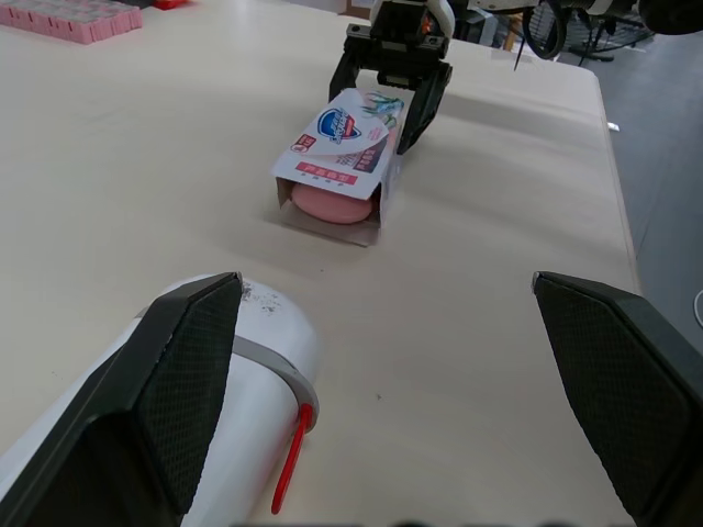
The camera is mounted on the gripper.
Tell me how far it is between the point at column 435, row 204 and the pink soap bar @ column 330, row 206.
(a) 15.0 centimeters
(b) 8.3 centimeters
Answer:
b
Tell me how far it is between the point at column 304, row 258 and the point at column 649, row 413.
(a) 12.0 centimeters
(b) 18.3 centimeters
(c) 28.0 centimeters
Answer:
b
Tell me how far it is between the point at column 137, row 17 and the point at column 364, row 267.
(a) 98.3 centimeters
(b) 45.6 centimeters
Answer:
b
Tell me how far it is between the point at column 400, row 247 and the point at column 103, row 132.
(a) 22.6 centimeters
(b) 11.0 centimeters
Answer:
a
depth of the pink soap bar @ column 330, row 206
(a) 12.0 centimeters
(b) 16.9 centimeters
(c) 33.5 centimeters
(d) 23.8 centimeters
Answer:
d
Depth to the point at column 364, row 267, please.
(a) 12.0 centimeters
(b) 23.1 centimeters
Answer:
b
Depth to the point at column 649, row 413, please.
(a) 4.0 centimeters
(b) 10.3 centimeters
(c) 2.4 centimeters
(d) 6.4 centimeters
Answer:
d
